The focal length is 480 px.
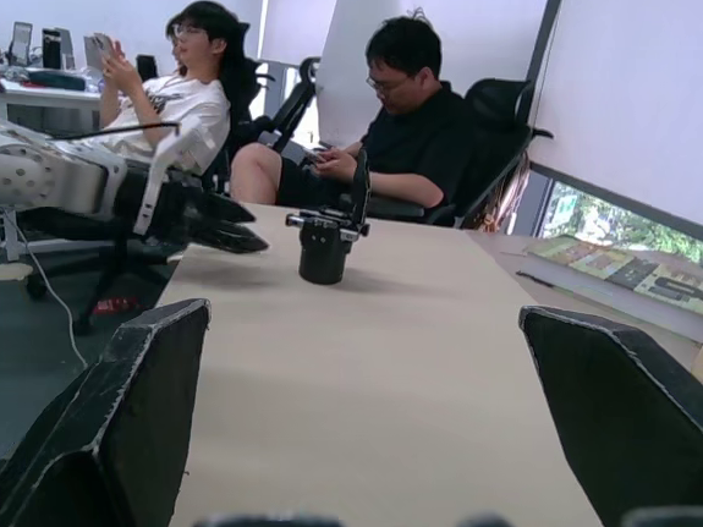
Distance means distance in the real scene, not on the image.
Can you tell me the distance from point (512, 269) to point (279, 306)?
14.12 inches

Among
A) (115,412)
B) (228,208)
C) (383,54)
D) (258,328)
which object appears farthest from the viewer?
(383,54)

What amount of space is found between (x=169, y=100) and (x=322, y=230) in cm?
134.1

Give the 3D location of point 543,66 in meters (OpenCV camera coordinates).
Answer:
(0.608, -0.622, 1.515)

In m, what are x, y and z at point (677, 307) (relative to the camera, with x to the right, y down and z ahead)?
(0.353, 0.048, 0.520)

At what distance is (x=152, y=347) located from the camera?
72 mm

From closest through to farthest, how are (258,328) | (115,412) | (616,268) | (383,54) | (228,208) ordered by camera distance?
(115,412) < (258,328) < (228,208) < (616,268) < (383,54)

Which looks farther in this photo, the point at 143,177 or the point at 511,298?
the point at 511,298

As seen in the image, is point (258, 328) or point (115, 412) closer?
point (115, 412)

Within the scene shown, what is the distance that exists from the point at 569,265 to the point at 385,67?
0.835 m

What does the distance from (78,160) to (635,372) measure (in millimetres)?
428

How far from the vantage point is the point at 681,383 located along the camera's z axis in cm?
6.6

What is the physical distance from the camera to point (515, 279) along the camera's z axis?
2.012 feet

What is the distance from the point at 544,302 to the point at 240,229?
1.164ft

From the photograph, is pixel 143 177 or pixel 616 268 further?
pixel 616 268

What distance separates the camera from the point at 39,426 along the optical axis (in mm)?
60

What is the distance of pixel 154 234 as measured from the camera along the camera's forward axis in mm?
440

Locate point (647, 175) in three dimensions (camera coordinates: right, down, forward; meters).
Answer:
(0.673, -0.200, 1.092)

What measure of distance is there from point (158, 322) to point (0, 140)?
382 mm

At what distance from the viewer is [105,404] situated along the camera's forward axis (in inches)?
2.39

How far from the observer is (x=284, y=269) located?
1.661ft

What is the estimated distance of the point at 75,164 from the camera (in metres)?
0.385

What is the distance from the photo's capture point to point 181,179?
0.452 metres
